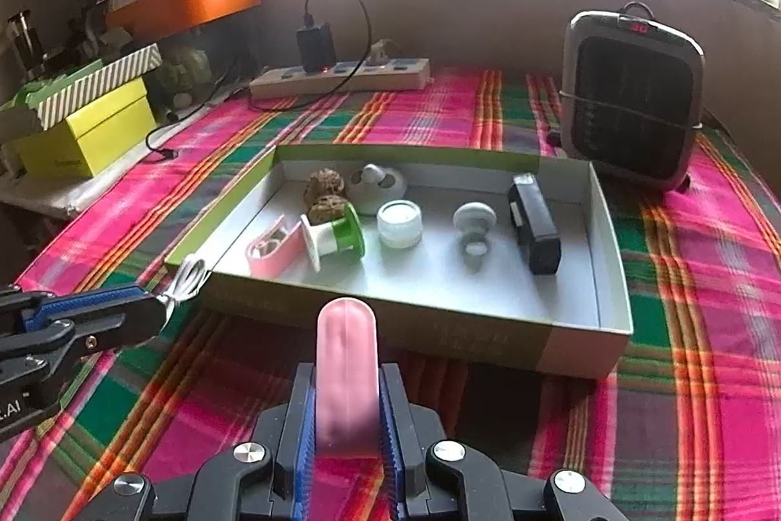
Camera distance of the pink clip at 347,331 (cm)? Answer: I'd say 11.4 centimetres.
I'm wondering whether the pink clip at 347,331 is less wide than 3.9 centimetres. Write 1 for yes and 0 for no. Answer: 1
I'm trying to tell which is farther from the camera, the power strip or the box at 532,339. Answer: I'd go with the power strip.
